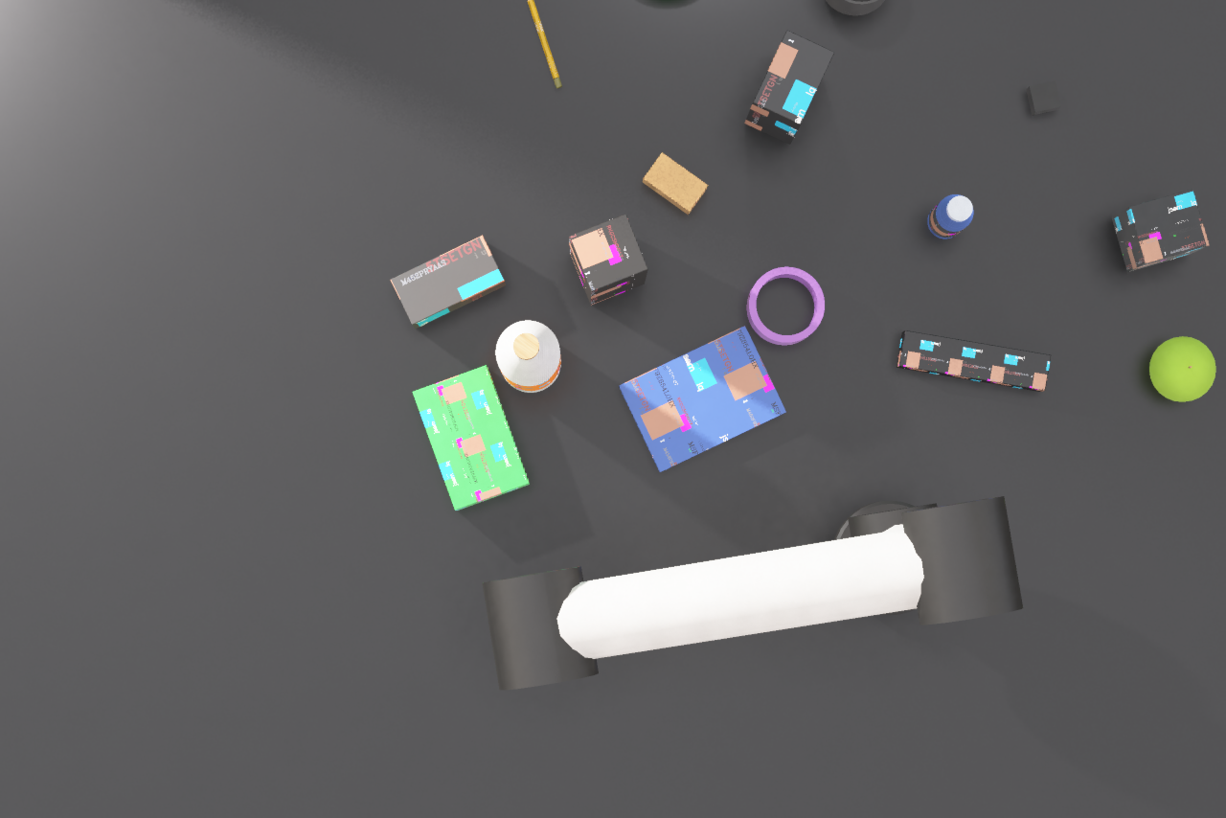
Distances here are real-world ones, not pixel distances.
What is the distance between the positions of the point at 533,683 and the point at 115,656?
74.2 centimetres

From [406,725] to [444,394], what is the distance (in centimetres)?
41.6

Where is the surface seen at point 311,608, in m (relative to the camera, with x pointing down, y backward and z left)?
(0.248, -3.510, 0.374)

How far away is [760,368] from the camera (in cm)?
350.7

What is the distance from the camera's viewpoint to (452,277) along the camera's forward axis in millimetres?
3461

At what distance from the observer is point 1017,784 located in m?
3.511

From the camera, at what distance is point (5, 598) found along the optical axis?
11.503 ft

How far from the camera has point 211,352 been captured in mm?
3523

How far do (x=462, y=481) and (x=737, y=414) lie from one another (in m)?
0.352

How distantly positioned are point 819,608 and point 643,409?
2.109 feet

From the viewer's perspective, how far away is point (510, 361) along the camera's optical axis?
3308 millimetres

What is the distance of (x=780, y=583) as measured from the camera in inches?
115.11

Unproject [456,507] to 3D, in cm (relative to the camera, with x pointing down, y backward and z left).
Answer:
(12.0, -345.6, 19.1)

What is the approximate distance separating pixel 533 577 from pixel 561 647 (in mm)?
81

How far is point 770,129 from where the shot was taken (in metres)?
3.502

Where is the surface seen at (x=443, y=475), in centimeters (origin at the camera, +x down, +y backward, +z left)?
(8.1, -345.7, 20.7)

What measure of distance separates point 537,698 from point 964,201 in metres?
0.805

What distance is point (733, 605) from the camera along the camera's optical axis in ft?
9.640
